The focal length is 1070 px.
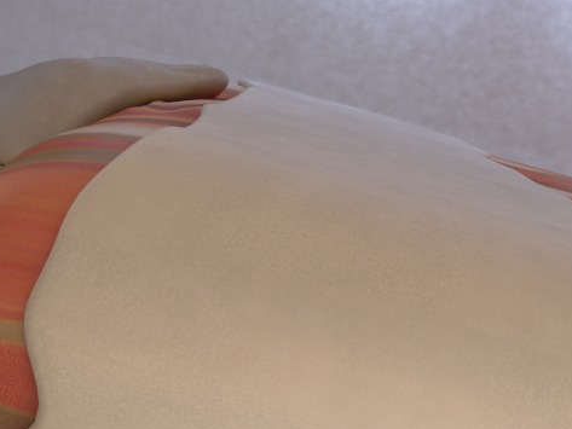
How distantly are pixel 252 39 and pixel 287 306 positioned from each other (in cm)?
308

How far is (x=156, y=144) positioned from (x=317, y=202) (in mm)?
135

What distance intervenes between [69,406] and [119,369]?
37mm

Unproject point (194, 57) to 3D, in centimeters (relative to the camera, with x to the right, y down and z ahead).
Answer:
(-32, -55, 374)

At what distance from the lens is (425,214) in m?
0.84

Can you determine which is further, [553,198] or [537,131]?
[537,131]

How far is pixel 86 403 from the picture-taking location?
0.68m

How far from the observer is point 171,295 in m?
0.71

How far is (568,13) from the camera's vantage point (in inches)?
145

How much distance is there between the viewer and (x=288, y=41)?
12.2 ft

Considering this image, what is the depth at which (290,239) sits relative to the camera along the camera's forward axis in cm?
76

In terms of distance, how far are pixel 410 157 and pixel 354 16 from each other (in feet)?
8.09

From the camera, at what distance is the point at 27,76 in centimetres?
180

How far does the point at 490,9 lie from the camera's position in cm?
370

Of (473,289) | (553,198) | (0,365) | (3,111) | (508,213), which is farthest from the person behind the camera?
(3,111)

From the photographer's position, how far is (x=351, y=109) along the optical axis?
2235 millimetres

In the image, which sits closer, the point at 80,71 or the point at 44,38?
the point at 80,71

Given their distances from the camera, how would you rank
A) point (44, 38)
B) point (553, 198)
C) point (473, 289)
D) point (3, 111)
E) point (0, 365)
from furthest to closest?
point (44, 38) → point (3, 111) → point (553, 198) → point (473, 289) → point (0, 365)

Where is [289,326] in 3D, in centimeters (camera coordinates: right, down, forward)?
(0, 7, 72)

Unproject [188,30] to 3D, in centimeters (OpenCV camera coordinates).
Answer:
(-34, -64, 373)

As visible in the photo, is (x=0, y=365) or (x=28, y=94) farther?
(x=28, y=94)

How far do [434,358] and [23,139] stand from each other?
1.13m

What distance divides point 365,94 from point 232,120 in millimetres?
2623
